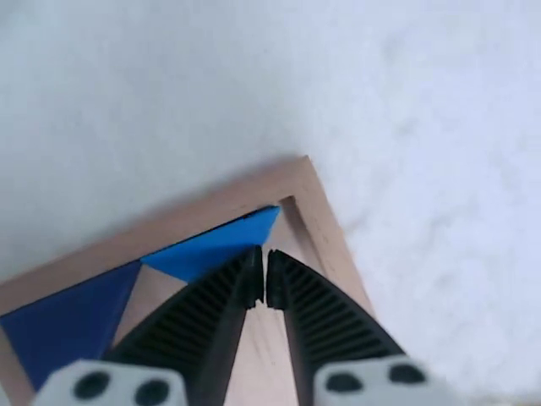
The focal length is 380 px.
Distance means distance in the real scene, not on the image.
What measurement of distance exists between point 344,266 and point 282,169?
4.4cm

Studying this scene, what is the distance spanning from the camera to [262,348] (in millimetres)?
144

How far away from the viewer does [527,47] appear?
14.8 cm

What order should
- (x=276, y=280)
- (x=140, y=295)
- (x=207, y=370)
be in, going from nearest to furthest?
1. (x=207, y=370)
2. (x=276, y=280)
3. (x=140, y=295)

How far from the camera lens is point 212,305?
3.95 inches

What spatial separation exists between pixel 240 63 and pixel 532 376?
170 millimetres

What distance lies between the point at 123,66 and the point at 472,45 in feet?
0.429

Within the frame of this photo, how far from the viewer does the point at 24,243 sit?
0.138 metres

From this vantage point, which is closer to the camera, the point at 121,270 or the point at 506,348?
the point at 121,270

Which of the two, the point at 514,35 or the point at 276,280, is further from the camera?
the point at 514,35

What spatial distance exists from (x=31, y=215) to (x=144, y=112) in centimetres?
5.4

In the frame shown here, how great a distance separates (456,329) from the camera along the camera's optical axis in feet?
0.499

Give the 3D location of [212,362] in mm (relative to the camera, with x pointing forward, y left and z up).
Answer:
(88, 12, -38)

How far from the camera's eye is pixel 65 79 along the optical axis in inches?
5.36

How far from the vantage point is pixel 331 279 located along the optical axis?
145 mm

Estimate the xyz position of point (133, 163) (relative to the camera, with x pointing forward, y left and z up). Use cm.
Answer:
(13.9, 4.8, 1.2)

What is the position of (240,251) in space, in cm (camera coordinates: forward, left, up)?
(12.9, 0.9, -1.8)

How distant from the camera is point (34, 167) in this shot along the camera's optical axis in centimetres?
13.7

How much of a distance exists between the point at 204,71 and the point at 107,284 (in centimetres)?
8.3

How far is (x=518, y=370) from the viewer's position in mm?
155

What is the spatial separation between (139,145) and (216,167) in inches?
1.14

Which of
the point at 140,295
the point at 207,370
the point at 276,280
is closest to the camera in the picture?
the point at 207,370
